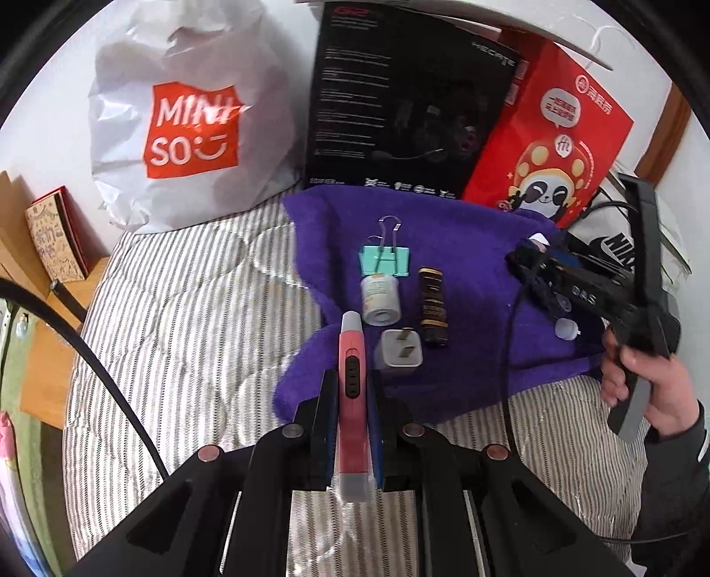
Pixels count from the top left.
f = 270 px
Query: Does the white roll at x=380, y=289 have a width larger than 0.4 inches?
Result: Yes
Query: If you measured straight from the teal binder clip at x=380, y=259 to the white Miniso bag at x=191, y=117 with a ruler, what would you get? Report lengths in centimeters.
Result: 20.0
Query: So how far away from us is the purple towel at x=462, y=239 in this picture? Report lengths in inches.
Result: 11.4
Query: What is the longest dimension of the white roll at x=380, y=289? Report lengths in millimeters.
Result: 39
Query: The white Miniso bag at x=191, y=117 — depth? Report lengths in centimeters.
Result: 13.9
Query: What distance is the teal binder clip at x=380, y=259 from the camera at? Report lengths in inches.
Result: 9.2
